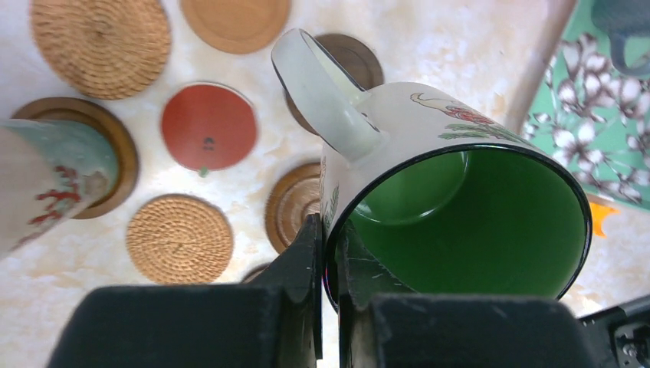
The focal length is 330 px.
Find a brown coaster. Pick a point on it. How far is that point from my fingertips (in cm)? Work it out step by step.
Where the fingertips would meet: pixel (330, 227), depth ≈ 14.9 cm
Brown coaster: pixel (102, 40), depth ≈ 27.2 cm
Ahead = object depth − fingertip depth = 27.2 − 14.9 = 12.3 cm
Right of the fingertips ≈ -19.0 cm
Down from the fingertips ≈ -13.9 cm
Distance = √(ahead² + right² + down²) = √(12.3² + (-19.0)² + (-13.9)²) = 26.6 cm
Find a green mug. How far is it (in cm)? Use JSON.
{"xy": [464, 206], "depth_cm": 18.5}
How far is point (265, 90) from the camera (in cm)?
29.8
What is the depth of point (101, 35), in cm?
27.1
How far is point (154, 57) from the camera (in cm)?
27.9
